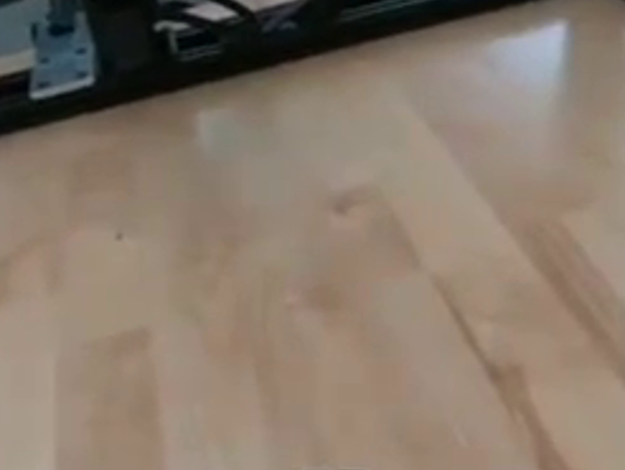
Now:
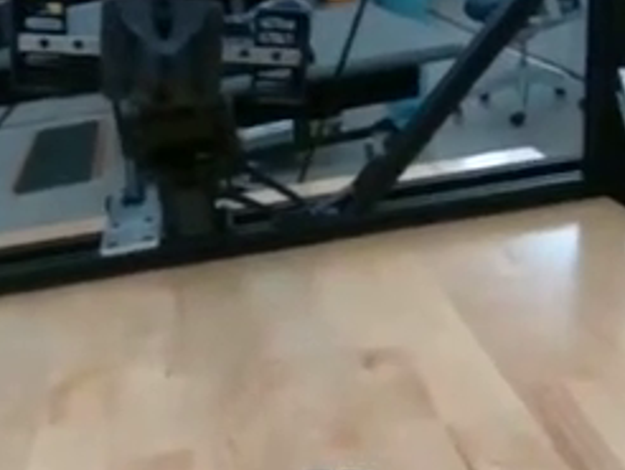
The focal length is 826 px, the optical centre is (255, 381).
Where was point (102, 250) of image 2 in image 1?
[32, 92]
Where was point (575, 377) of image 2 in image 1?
[574, 209]
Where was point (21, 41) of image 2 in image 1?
out of view
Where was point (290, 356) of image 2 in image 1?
[253, 206]
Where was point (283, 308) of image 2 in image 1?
[241, 148]
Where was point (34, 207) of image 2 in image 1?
out of view
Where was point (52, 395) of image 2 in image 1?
out of view
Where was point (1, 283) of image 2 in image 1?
out of view
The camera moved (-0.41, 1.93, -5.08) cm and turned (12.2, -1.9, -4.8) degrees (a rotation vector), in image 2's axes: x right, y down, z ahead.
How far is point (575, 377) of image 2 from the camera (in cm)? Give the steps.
In image 1: (574, 209)
Lens distortion: small
With the camera's turn undone = (574, 209) rotated by (-12.2, 1.9, 4.8) degrees = (606, 414)
Parallax in y = 414 - 377 = 37 px
Pixels from centre = 414 - 381 = 33 px
Depth = (focal length * move down - pixels from centre * move ahead) / parallax = (826 * 1.93 - 33 * (-5.08)) / 37 = (1594.18 - (-167.64)) / 37 = 1761.82 / 37 = 47.6 cm
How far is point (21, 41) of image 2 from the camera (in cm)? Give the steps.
In image 1: out of view, so can't triangulate
Depth: about 49.3 cm
